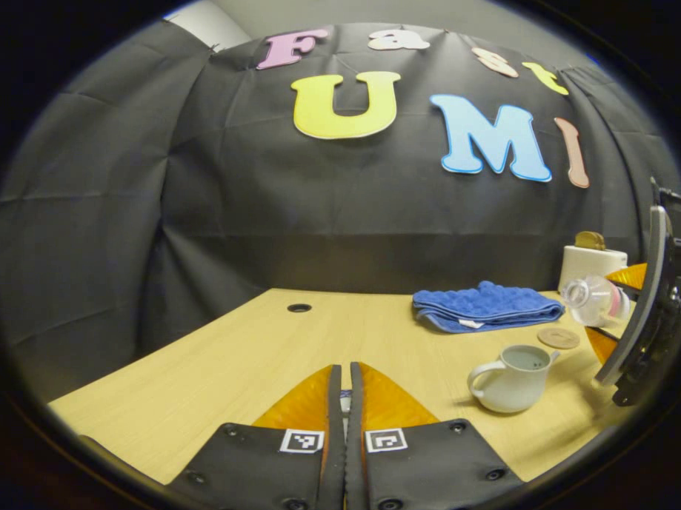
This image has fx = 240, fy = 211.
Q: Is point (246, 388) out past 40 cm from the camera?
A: No.
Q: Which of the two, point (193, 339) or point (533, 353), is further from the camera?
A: Point (193, 339).
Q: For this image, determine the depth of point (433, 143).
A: 55.8 cm.
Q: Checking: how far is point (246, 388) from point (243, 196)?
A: 58.4 cm.
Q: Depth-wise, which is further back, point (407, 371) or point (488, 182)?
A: Point (488, 182).
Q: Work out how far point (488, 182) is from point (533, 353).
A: 54.8 cm.
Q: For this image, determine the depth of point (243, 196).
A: 63.5 cm.
